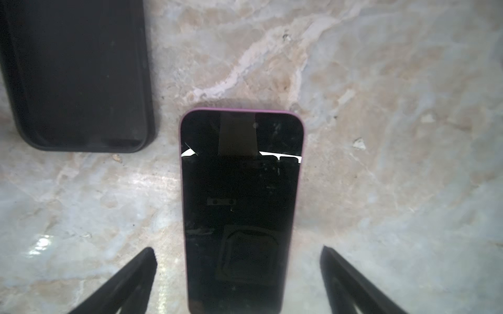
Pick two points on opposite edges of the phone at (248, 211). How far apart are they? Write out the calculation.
Real span: about 7.1 cm
Endpoints: (182, 211), (294, 211)
Span in the image = 294 - 182 = 112 px
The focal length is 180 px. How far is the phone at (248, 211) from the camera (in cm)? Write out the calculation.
Depth = focal length * real span / span in the image = 180 * 7.1 / 112 = 11.4 cm
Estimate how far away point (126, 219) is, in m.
0.121
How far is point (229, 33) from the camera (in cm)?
9.6
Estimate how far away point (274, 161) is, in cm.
10.4
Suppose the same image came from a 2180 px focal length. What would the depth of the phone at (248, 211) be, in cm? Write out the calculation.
Depth = focal length * real span / span in the image = 2180 * 7.1 / 112 = 138.2 cm
